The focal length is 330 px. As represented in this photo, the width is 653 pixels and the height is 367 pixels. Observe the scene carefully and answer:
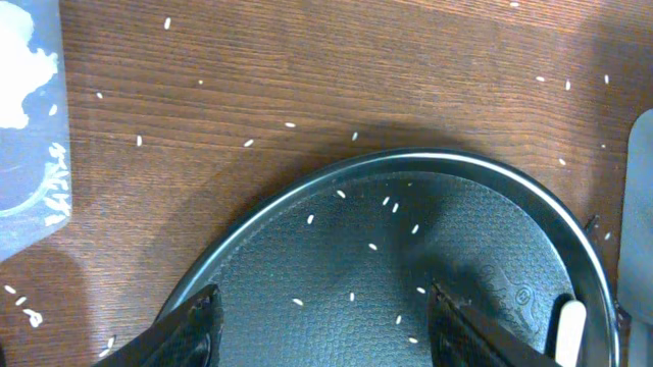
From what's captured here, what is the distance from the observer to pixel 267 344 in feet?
0.69

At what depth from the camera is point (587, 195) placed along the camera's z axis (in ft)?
0.91

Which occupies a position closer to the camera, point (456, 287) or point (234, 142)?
point (234, 142)

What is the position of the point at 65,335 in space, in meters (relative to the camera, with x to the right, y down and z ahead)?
(-0.149, 0.087, 0.187)

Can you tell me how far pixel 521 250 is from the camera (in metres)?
0.26

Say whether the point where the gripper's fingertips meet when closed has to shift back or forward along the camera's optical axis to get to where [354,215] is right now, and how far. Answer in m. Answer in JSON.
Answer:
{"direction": "forward", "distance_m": 0.124}

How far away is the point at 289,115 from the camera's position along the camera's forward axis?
0.21 meters

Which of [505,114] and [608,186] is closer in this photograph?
[505,114]

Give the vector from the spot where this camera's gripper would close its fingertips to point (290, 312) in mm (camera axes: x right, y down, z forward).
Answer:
(-23, 49, 119)

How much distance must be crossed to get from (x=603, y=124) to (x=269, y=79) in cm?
27.7

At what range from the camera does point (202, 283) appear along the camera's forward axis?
0.647ft

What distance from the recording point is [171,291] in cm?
19.9

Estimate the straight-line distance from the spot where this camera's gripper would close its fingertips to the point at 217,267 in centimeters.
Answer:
12.4

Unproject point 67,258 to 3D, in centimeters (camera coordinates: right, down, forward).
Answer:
(-14.7, 4.2, 18.5)

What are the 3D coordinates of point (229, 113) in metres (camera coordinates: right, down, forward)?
(-0.060, -0.043, 0.202)

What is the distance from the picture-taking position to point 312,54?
21.2 cm

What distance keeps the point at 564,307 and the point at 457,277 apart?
103 millimetres

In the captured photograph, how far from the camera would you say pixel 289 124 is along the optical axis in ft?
0.69

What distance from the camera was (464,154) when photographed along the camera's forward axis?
0.22 m

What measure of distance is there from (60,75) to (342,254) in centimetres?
18.9

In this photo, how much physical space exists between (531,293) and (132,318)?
0.940ft

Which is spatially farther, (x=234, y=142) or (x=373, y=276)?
(x=373, y=276)

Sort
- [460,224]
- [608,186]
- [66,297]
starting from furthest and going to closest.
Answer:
[608,186] → [460,224] → [66,297]

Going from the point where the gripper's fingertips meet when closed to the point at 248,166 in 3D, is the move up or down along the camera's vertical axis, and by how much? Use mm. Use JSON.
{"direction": "up", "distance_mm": 44}

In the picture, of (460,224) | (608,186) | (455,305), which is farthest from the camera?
(608,186)

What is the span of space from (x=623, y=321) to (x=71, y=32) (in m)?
0.47

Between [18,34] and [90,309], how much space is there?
0.488 feet
